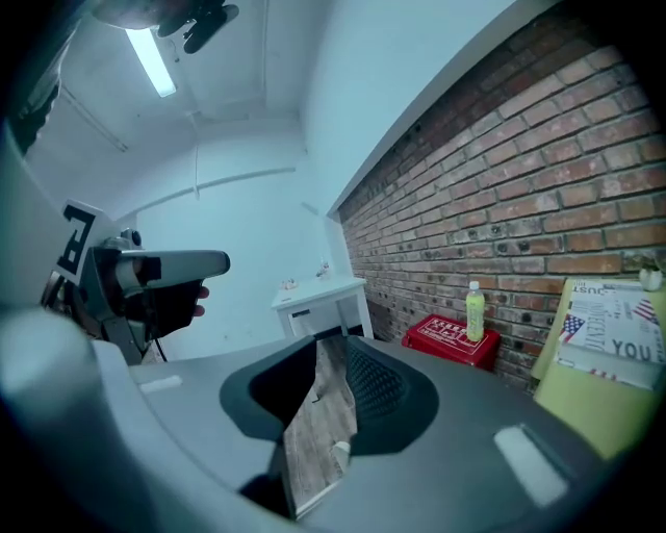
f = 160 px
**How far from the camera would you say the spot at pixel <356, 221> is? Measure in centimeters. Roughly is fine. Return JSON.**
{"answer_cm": 135}

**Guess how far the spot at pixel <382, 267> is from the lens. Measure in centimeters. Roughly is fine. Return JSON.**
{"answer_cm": 112}

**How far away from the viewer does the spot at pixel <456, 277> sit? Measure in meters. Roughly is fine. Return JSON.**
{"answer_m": 0.56}

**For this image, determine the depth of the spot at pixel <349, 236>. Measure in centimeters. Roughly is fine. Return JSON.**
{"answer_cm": 158}

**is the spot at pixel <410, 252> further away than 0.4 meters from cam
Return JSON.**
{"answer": true}

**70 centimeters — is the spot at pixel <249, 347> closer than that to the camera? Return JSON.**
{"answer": false}

